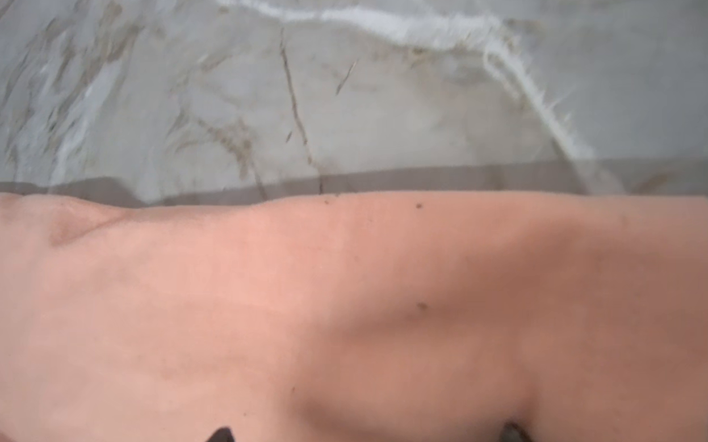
camera distance difference pixel (336, 24) vs pixel (579, 26) (centimetres):
4.3
pixel (285, 431) distance from pixel (479, 158) (centimetres):
9.8
larger camera distance pixel (87, 28) or pixel (285, 431):
pixel (87, 28)
